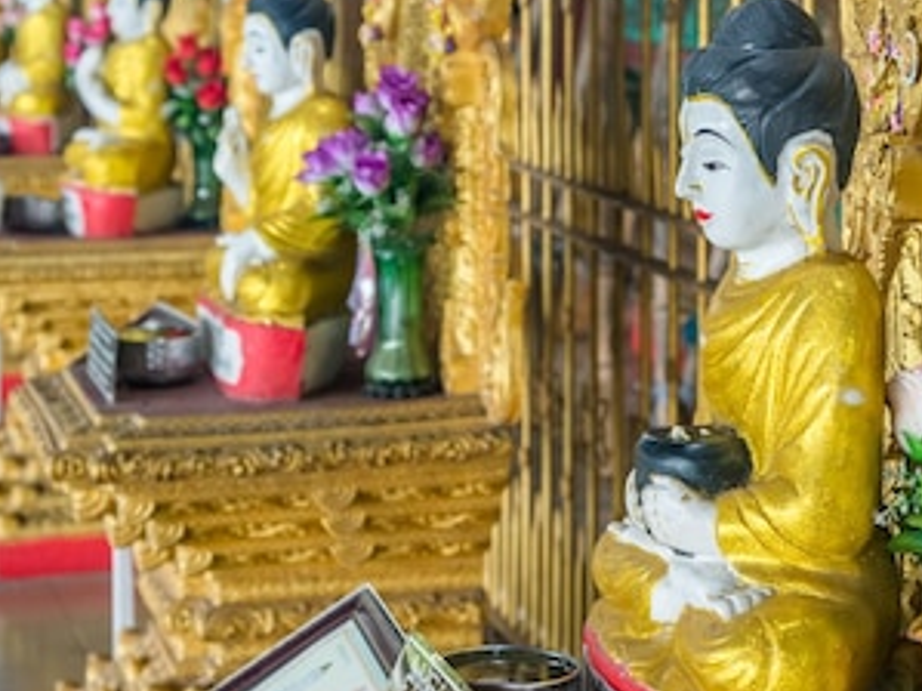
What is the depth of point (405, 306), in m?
4.770
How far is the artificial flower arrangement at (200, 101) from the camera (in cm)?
677.3
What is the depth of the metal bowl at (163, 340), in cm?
482.8
